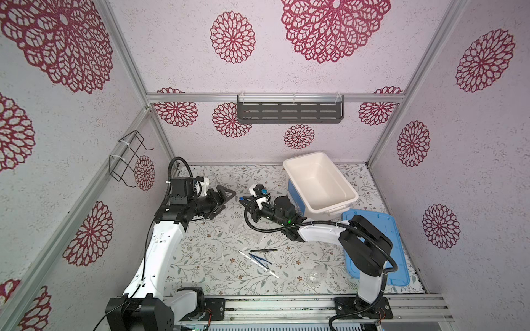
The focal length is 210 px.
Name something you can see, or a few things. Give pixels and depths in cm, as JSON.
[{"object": "white plastic bin", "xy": [320, 191], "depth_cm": 111.7}]
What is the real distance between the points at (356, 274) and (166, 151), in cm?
113.1
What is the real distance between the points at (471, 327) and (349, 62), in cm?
104.6
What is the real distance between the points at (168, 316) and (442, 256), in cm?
95.1
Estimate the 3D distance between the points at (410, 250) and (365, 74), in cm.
82.0
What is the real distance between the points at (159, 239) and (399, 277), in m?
0.891
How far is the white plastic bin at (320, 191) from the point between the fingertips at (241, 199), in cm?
49.4
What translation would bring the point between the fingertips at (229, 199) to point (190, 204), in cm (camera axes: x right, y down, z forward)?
-9.5, 0.2, -14.7
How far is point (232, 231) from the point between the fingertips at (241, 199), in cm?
22.1
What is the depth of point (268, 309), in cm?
76.6
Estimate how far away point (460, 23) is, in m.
0.708
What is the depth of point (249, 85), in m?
0.922
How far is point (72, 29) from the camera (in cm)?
60.2
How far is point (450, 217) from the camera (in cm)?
75.4
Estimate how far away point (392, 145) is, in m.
1.089
